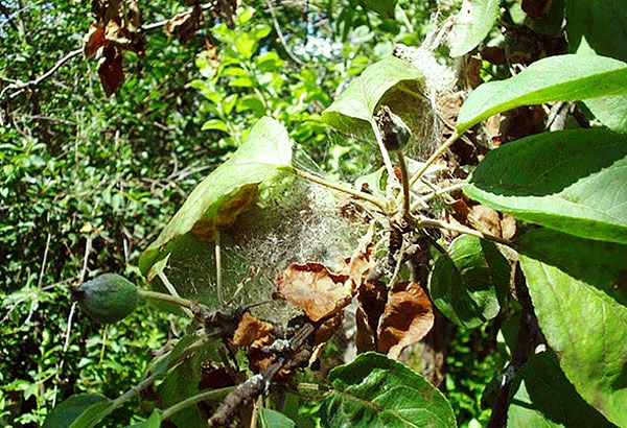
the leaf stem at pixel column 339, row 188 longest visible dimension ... 4 cm
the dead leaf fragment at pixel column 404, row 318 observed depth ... 36 cm
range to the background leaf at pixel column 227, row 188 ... 35 cm
